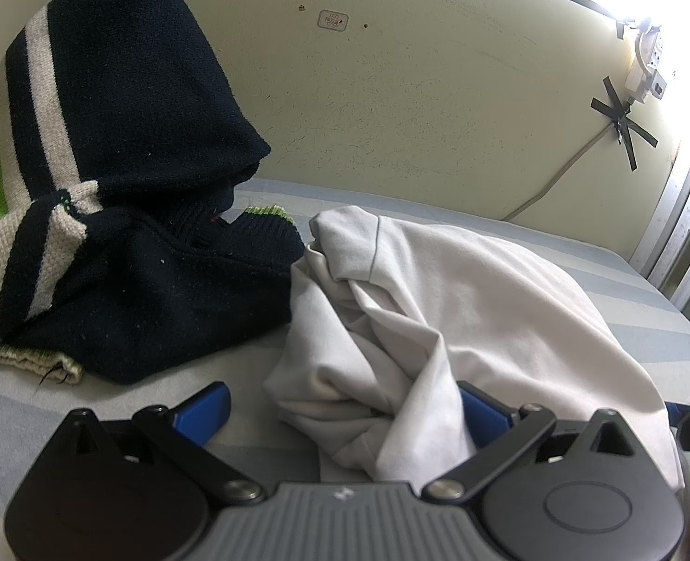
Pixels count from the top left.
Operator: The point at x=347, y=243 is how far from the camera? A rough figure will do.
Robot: Approximately 15 centimetres.
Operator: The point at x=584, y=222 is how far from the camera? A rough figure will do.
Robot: Approximately 57 centimetres.
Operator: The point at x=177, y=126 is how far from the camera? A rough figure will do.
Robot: Approximately 20 centimetres.
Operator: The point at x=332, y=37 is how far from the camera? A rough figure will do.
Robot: Approximately 36 centimetres.
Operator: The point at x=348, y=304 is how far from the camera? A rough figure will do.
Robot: Approximately 14 centimetres.
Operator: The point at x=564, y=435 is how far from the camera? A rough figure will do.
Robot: Approximately 8 centimetres.
